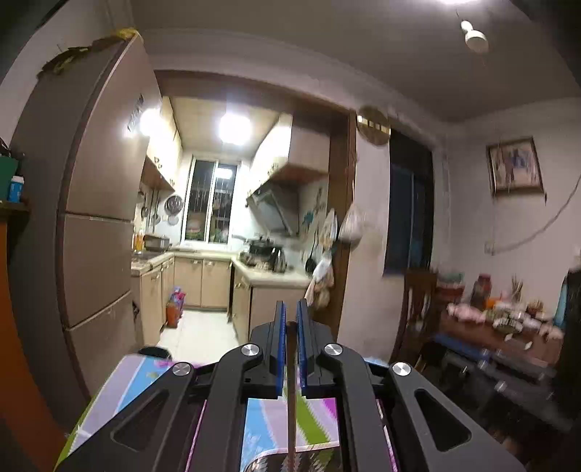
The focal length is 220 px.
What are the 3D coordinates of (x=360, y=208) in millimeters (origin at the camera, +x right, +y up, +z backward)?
(493, 274, -1490)

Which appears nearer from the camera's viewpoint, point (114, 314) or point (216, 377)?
point (216, 377)

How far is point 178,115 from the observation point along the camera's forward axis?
1.930 meters

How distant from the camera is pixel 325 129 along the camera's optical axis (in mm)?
1676

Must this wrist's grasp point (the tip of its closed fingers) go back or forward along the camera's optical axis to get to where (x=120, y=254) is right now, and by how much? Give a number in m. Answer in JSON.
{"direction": "forward", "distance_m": 0.658}

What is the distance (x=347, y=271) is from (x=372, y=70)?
5.445 ft

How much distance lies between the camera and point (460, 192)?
1794 millimetres

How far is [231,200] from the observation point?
3399 millimetres

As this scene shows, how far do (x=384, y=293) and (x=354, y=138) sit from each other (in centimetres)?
120.8

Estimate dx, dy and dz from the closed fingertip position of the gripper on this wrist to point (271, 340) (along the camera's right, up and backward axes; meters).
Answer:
(-0.007, -0.003, 0.044)

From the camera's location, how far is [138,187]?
0.915 meters

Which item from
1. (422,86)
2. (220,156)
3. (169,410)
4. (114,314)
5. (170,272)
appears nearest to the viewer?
(169,410)

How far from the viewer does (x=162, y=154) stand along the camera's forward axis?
1866mm

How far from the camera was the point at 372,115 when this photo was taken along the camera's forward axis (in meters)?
1.474

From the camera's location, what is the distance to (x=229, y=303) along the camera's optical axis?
2.830 meters

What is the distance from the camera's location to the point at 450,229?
1933 mm

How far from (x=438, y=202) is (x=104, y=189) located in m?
2.667

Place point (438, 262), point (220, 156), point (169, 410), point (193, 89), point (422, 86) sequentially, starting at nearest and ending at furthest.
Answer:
point (169, 410)
point (193, 89)
point (422, 86)
point (438, 262)
point (220, 156)

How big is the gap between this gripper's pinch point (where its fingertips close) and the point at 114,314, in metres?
0.984

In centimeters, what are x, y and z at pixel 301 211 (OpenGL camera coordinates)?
(11.6, 36.6, -228.0)

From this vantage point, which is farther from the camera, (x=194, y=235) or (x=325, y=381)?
(x=194, y=235)

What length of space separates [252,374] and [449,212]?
2.578m

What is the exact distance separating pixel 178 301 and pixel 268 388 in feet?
8.785

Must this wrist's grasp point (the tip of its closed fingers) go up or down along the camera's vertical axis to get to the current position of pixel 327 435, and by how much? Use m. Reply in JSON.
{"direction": "down", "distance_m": 0.328}

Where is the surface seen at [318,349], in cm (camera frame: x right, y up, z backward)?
(1.2, -4.2, -8.5)

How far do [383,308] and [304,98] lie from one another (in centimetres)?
169.5
